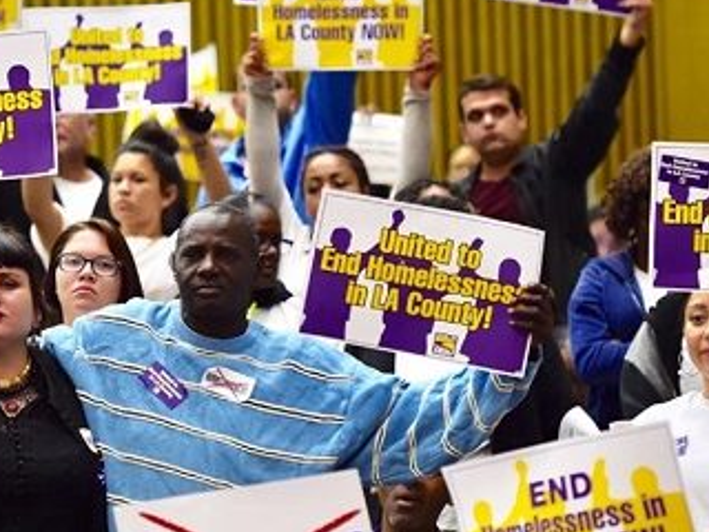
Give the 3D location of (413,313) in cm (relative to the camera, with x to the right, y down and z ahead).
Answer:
(12, 9, 877)

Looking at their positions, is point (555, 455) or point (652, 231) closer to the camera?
point (555, 455)

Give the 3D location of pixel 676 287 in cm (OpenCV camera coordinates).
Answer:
(67, 4, 939)

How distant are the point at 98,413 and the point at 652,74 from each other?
12.1 metres

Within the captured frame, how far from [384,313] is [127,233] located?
3413mm

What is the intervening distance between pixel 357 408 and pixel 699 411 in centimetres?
111

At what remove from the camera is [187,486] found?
27.0 feet

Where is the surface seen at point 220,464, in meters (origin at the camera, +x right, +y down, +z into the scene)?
(-0.25, 0.37, 8.25)

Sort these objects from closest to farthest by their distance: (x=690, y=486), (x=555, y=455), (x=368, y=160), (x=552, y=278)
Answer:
(x=555, y=455) < (x=690, y=486) < (x=552, y=278) < (x=368, y=160)

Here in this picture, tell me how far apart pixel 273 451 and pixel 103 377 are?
14.6 inches

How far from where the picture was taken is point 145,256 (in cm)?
1194

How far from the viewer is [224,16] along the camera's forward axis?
20166 mm

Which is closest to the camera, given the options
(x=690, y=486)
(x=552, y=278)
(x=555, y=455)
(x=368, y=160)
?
(x=555, y=455)

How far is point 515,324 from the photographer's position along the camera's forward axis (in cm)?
852

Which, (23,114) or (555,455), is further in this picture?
(23,114)

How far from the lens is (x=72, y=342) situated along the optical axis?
855 cm

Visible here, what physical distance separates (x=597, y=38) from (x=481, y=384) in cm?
1208

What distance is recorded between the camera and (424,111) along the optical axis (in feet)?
41.8

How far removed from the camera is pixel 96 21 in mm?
12990

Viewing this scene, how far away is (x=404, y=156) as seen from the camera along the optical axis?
12836 mm

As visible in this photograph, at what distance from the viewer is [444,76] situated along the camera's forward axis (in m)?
20.2

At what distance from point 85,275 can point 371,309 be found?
3.74 feet
